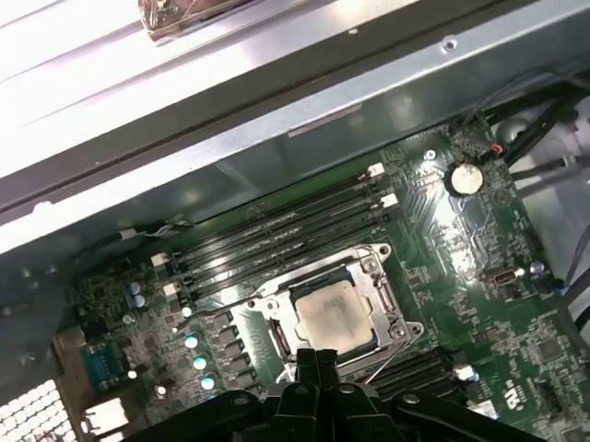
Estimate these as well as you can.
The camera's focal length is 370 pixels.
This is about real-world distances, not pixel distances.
distance from point (x=513, y=155) to point (x=98, y=213):
25.4 cm
lens-to-point (x=98, y=213) distance:
9.9 cm
point (x=370, y=405) depth:
10.4 cm
relative depth point (x=586, y=119) wrt point (x=53, y=400):
3.5 cm
point (x=513, y=155) depth:
24.6 cm
depth of point (x=397, y=153):
24.1 cm
direct distance point (x=397, y=153)–point (x=207, y=259):
14.4 cm
